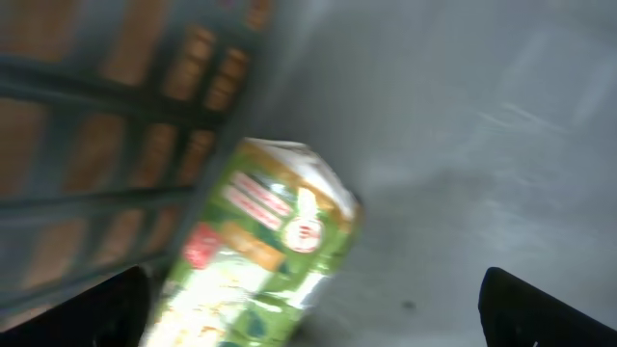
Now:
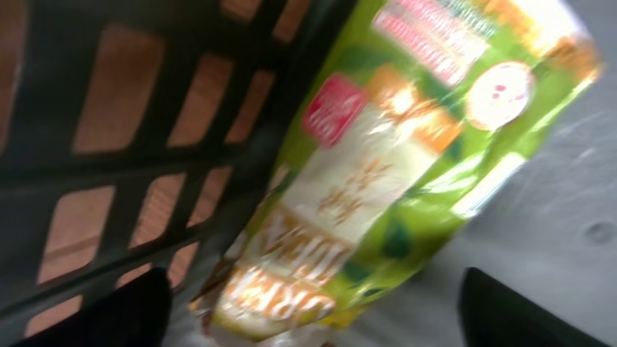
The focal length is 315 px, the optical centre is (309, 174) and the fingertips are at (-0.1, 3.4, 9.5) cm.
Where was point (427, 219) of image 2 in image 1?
[274, 311]
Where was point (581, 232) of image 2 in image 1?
[398, 309]
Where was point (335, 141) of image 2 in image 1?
[204, 265]
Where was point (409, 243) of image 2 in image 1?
[264, 328]
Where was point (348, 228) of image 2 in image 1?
[219, 320]
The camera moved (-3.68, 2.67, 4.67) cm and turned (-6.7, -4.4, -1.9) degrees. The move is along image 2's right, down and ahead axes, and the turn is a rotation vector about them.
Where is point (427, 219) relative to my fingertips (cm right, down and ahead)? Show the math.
Match in image 1: (274, 311)
Lens distortion: small
Without the rotation = (274, 311) rotated by (6.7, 4.4, 1.9) degrees = (296, 268)
Shift in x = 296 - 427 = -131 px
Pixels from centre = 296 - 309 = -13 px
Depth = (focal length * move right - pixels from centre * move ahead) / shift = (315 * (-3.68) - (-13) * 4.67) / (-131) = (-1159.2 - (-60.71)) / (-131) = -1098.49 / (-131) = 8.4 cm
Right of the camera = (x - centre x) * depth / focal length = (427 - 309) * 8.4 / 315 = 3.1 cm
Down from the camera = (y - centre y) * depth / focal length = (219 - 174) * 8.4 / 315 = 1.2 cm
From the fingertips = (right, down, depth) - fingertips = (3.1, 1.2, 8.4) - (-0.1, 3.4, 9.5) = (3.2, -2.2, -1.1) cm
Between the fingers? no
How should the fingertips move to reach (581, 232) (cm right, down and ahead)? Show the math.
Match in image 1: (398, 309)
Lens distortion: small
Without the rotation = (398, 309) rotated by (6.7, 4.4, 1.9) degrees = (416, 273)
Shift in x = 416 - 581 = -165 px
Pixels from centre = 416 - 309 = 107 px
Depth = (focal length * move right - pixels from centre * move ahead) / shift = (315 * (-3.68) - 107 * 4.67) / (-165) = (-1159.2 - 499.69) / (-165) = -1658.89 / (-165) = 10.1 cm
Right of the camera ~ 8.9 cm
Down from the camera ~ 1.9 cm
From the fingertips = (right, down, depth) - fingertips = (8.9, 1.9, 10.1) - (-0.1, 3.4, 9.5) = (9.0, -1.5, 0.6) cm
Between the fingers? no
